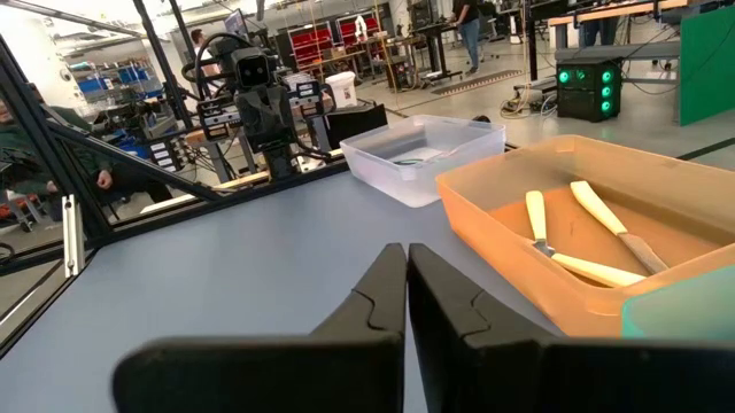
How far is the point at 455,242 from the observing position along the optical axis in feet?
1.393

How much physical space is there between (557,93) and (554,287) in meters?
3.600

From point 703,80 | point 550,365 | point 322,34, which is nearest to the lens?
point 550,365

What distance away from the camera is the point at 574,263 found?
1.080 ft

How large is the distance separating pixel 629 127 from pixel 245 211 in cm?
312.6

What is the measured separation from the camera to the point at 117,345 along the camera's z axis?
15.56 inches

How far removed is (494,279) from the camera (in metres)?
0.352

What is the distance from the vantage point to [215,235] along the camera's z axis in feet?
1.988

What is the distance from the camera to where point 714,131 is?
2414 millimetres

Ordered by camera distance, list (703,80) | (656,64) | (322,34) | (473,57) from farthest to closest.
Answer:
(473,57), (322,34), (656,64), (703,80)

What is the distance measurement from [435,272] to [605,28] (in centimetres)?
425.3

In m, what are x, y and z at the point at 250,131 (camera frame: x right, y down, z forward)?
(-0.168, -0.109, 0.543)

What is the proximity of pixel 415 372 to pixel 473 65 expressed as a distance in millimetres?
4872

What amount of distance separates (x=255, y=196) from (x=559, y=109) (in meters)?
3.392

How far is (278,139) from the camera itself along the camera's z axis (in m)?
0.706

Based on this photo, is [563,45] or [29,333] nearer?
[29,333]

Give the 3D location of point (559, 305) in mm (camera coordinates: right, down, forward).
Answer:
(146, 75, 280)

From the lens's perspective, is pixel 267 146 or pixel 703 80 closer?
pixel 267 146

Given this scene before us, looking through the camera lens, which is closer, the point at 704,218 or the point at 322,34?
the point at 704,218

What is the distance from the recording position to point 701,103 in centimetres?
260.0

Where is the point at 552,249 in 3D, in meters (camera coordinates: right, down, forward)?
(0.179, 0.042, 0.358)

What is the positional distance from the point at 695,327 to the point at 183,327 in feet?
1.431

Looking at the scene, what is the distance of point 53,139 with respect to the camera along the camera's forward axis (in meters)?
0.616
